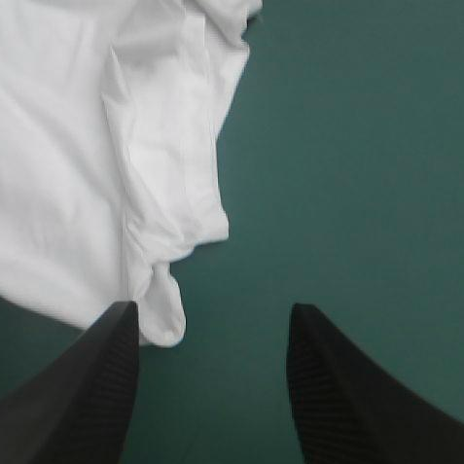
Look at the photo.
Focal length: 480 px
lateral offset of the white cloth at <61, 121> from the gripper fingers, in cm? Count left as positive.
+10

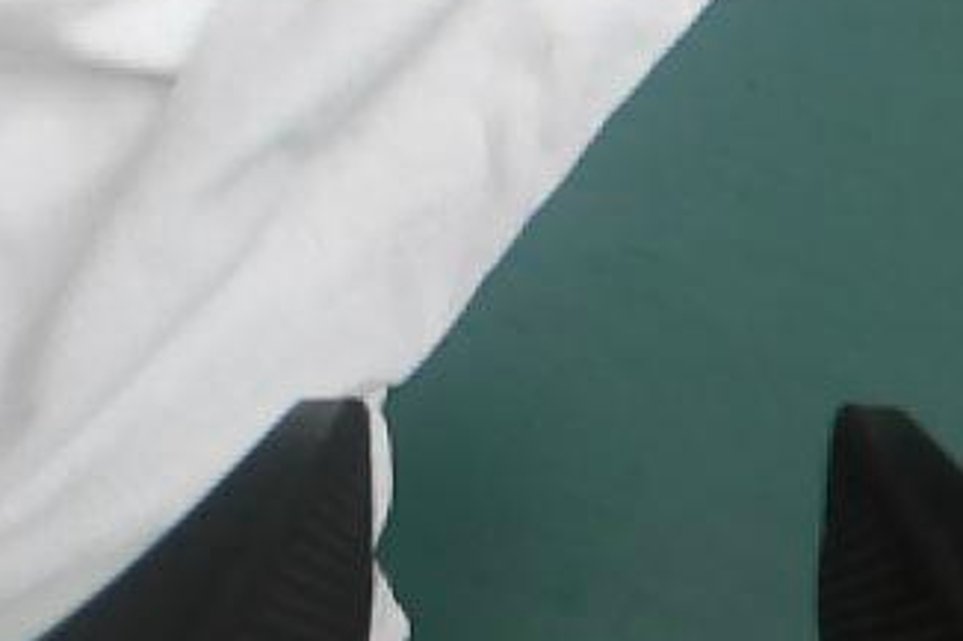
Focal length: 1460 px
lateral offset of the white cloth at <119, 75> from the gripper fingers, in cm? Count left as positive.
+12

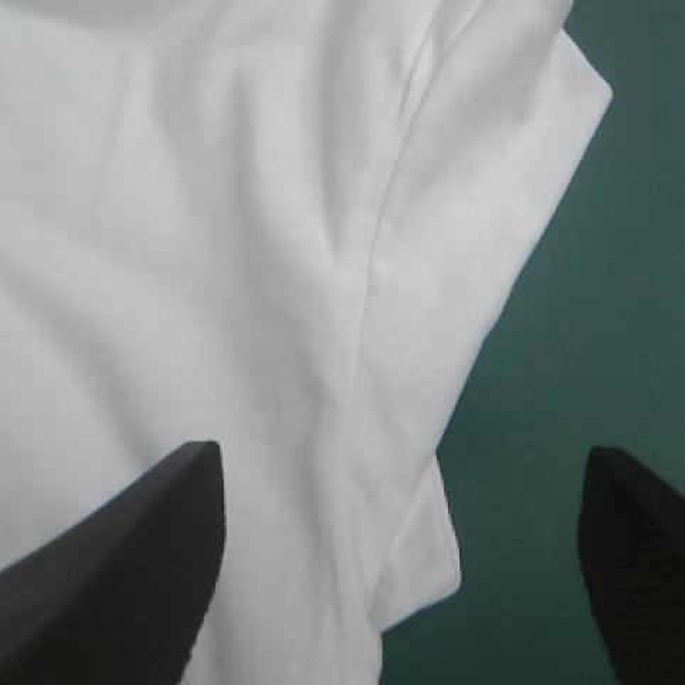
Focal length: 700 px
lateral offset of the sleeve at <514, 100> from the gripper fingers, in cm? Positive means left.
-4

